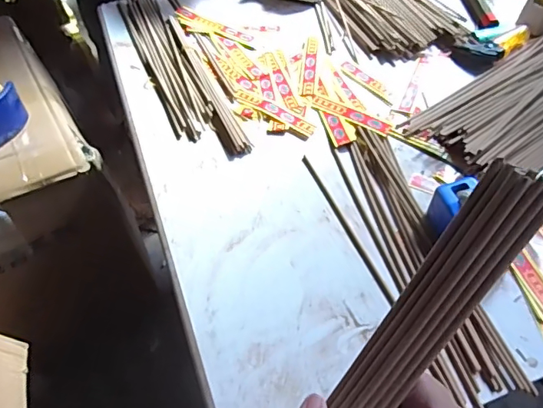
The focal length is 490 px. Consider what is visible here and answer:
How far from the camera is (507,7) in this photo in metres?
0.811

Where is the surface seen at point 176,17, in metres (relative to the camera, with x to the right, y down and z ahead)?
(-0.148, -0.298, 0.807)

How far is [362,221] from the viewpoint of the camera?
0.547 m

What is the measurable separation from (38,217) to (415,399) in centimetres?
59.4

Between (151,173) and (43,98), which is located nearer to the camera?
(151,173)

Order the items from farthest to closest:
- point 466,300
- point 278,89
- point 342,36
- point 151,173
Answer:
point 342,36
point 278,89
point 151,173
point 466,300

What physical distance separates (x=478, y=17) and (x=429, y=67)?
15.2 centimetres

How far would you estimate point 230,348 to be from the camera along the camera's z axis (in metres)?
0.467

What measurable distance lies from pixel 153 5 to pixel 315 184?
0.463m

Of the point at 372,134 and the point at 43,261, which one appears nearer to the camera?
the point at 372,134

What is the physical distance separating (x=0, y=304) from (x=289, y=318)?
1.650 ft

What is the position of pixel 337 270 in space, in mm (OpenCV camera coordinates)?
(71, 70, 511)

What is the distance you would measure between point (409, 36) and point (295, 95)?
0.692 ft

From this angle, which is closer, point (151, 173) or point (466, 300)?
point (466, 300)

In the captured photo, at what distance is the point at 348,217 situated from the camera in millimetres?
551

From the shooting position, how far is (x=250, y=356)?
0.462 m

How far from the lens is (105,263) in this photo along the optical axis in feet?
2.793

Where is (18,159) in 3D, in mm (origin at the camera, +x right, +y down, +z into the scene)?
(-328, -58, 675)

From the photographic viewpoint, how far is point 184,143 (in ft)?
2.102

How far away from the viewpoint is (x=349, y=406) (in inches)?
9.31

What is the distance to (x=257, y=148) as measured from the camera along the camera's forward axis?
629 millimetres

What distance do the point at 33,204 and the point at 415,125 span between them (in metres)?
0.511

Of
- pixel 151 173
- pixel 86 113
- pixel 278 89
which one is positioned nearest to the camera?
pixel 151 173
